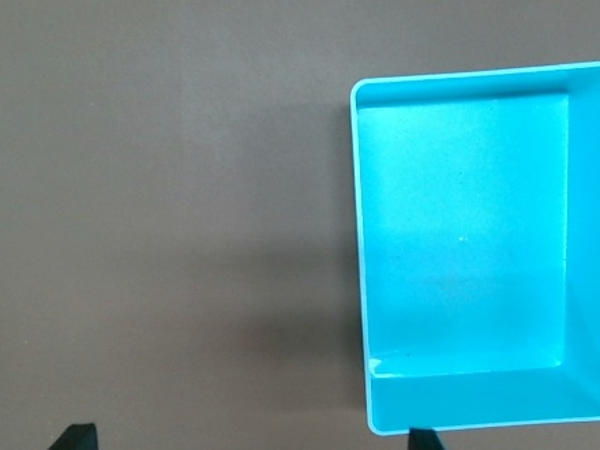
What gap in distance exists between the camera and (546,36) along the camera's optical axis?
532 mm

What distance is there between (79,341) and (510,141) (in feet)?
1.660

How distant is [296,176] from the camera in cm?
54.9

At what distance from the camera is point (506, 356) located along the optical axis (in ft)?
1.885

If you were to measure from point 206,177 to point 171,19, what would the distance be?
159mm

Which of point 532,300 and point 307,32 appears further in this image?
point 532,300

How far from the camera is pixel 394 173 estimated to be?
0.549 metres

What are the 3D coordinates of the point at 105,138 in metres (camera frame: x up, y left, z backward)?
(0.089, 0.200, -0.543)

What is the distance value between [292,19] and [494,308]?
36.7cm

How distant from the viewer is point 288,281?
1.848ft

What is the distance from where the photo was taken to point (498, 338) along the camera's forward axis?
572 millimetres

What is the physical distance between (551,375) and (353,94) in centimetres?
37.3

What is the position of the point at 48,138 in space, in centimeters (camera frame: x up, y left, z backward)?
(8.9, 26.0, -54.2)

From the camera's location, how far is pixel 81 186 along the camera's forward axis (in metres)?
0.549

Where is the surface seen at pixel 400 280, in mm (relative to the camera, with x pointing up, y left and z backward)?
(-59, -107, -563)

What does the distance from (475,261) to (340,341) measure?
0.551 feet

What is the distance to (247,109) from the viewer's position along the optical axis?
1.772 feet

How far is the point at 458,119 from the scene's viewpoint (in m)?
0.542

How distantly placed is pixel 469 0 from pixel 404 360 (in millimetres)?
376

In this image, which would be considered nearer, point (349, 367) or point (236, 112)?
point (236, 112)

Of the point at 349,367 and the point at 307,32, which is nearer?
the point at 307,32
